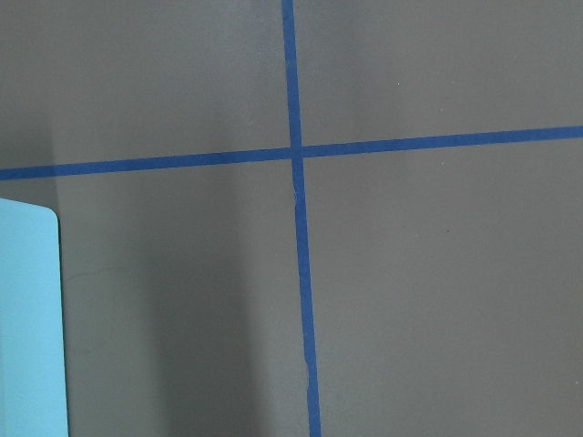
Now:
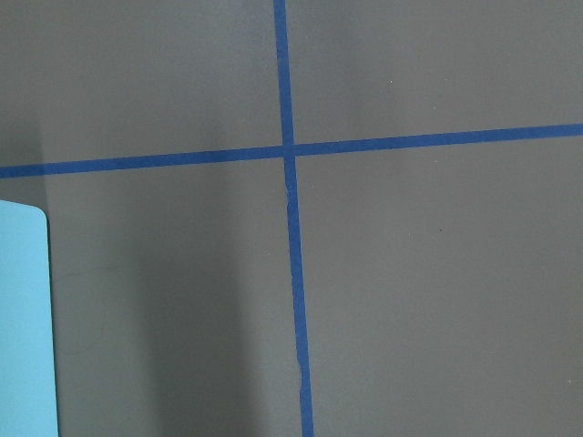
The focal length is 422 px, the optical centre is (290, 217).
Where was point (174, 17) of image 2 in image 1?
[183, 21]
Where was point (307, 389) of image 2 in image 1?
[314, 388]
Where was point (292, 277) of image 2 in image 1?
[300, 277]
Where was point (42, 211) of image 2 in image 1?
[53, 212]
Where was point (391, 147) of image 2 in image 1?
[398, 148]
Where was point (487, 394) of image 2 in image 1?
[494, 395]
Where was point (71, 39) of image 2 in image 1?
[82, 42]
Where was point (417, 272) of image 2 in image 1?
[424, 273]
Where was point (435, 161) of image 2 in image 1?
[442, 163]
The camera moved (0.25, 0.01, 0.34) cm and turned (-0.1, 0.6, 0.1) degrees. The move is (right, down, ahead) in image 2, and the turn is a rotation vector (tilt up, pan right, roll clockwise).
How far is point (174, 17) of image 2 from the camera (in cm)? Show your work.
Same point in image 1: (183, 21)
Lens distortion: small
Without the rotation = (183, 21) rotated by (0.1, -0.6, -0.1) degrees = (178, 20)
Parallax in x = 178 - 174 = 4 px, too small to triangulate
Depth by eye ≈ 36.5 cm
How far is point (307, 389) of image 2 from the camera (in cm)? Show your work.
Same point in image 1: (314, 388)
Lens distortion: small
Without the rotation = (314, 388) rotated by (0.1, -0.6, -0.1) degrees = (310, 387)
Parallax in x = 310 - 307 = 3 px, too small to triangulate
Depth by eye ≈ 36.1 cm
